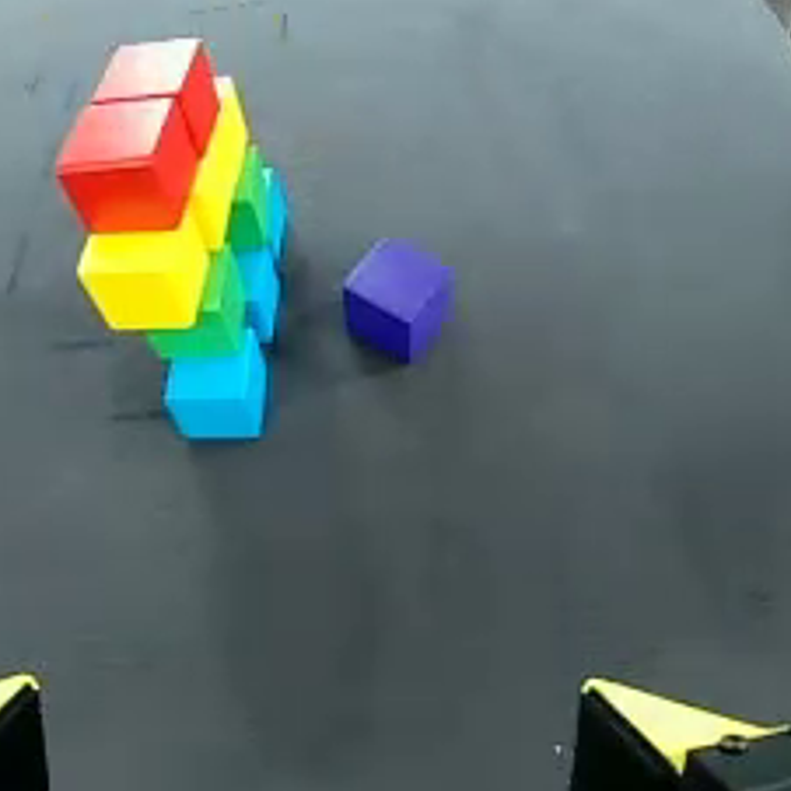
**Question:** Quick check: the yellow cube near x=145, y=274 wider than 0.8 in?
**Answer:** yes

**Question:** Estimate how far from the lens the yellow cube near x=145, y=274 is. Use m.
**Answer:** 0.209 m

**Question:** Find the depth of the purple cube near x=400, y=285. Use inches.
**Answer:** 10.6 in

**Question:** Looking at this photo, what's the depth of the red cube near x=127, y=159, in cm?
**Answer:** 19.2 cm

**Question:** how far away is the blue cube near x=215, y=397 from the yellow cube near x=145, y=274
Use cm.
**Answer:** 6.0 cm

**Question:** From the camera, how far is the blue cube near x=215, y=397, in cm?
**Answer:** 25.6 cm

